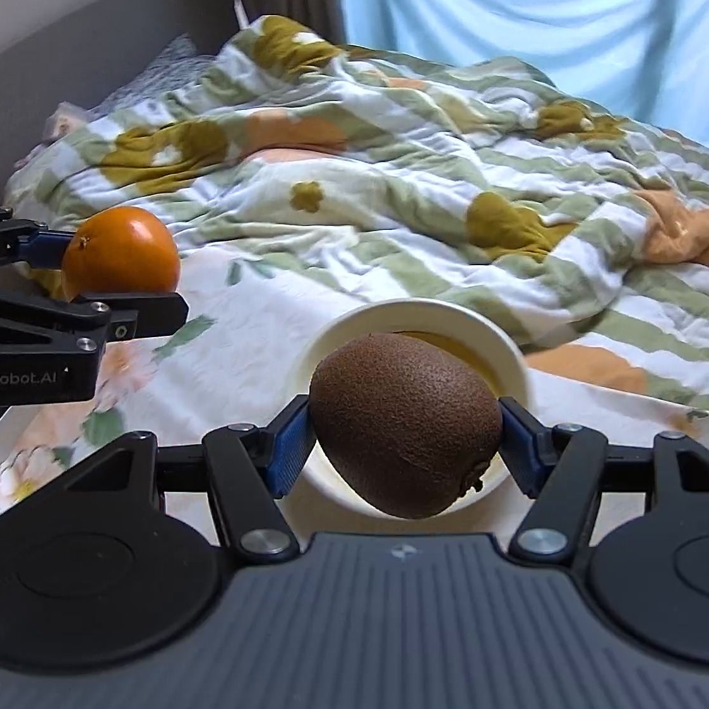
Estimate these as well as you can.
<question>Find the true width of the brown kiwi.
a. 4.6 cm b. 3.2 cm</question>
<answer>a.</answer>
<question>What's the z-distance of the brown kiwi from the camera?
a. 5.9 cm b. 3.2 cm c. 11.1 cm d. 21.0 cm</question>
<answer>c.</answer>
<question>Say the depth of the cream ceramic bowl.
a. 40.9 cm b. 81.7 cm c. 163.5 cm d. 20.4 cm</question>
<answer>a.</answer>
